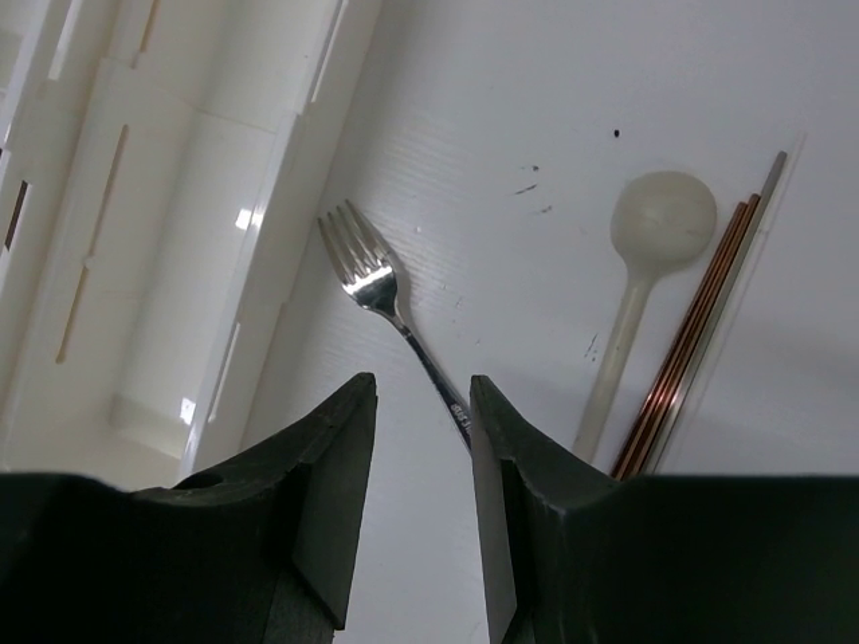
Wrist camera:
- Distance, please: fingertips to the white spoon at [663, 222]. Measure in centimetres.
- 15.3 cm, roughly.
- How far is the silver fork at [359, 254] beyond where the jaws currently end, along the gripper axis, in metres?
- 0.118 m in the pointing direction.
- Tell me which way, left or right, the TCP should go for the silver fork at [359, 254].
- Easy: left.
